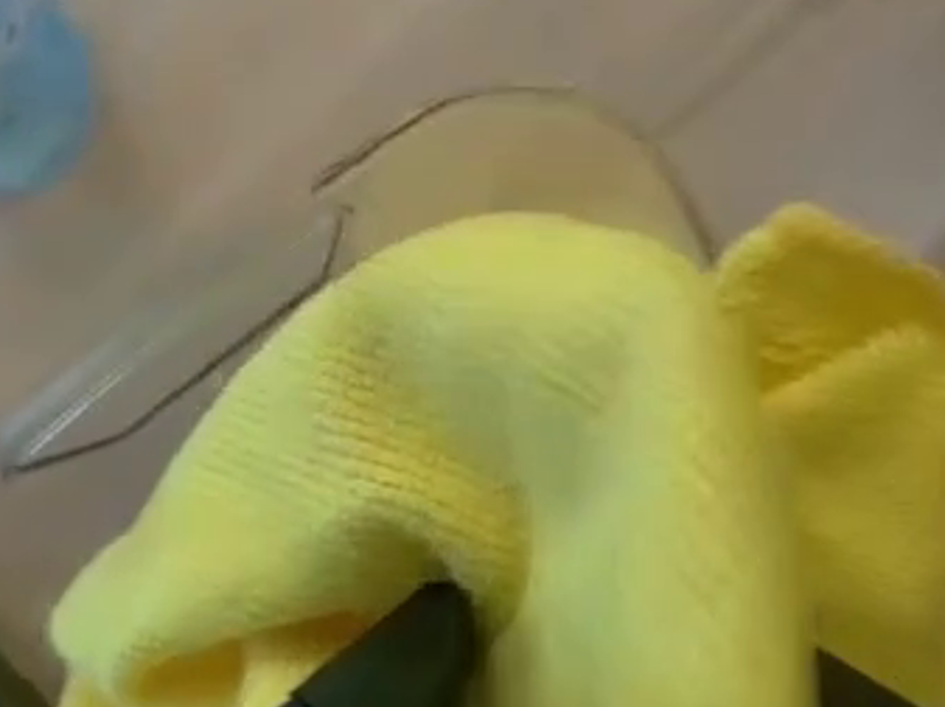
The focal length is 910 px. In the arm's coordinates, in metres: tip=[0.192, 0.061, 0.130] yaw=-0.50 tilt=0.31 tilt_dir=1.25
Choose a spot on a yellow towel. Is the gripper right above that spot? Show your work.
Yellow towel: pixel (637, 660)
Spot straight below the gripper: (581, 632)
Offset right in the picture ~ 0.004 m
Offset up in the picture ~ 0.005 m, after correcting for the viewing angle (in raw pixels, the point is below the landing spot)
Picture right, in the arm's axes = (cos(yaw), sin(yaw)) = (cos(-0.50), sin(-0.50)) = (0.878, -0.479)
Picture up, in the arm's axes = (-sin(yaw), cos(yaw)) = (0.479, 0.878)
Move = offset right * picture right + offset up * picture up = 0.004 * (0.878, -0.479) + 0.005 * (0.479, 0.878) = (0.006, 0.002) m
Target = tip + move = (0.192, 0.061) + (0.006, 0.002) = (0.198, 0.063) m
Distance to move = sqrt(0.006**2 + 0.002**2) = 0.006 m
Lined up (within 0.02 m)? 0.006 < 0.02, so yes
